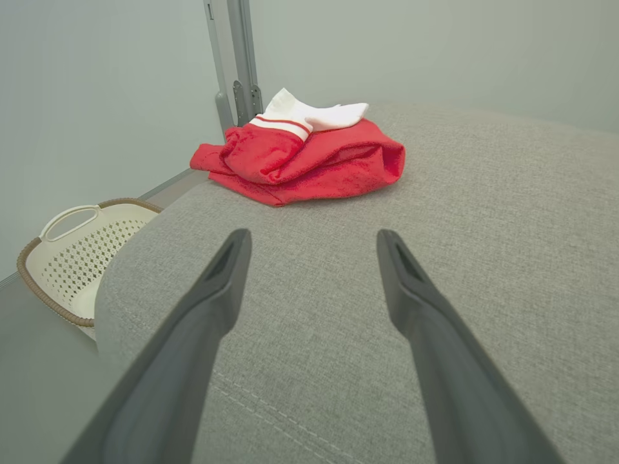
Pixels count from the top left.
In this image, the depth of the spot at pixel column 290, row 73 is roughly 806 mm.
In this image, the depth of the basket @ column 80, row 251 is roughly 546 mm.
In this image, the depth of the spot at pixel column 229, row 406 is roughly 179 mm.
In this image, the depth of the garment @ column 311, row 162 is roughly 247 mm.
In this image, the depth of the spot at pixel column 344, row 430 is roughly 157 mm.
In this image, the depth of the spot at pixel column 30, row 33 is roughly 443 mm.
